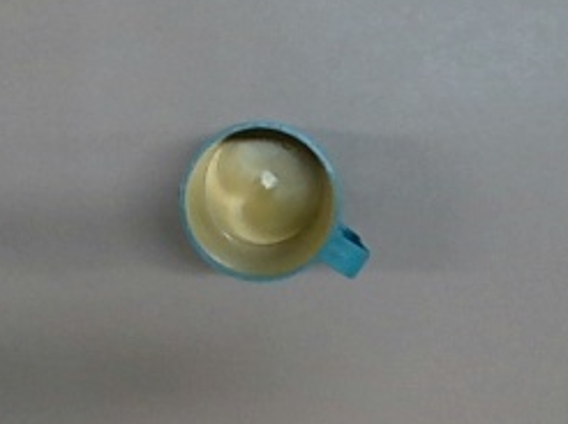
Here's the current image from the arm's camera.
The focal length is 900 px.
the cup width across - 9.3 cm
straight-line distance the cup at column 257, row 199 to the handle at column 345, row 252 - 6.5 cm
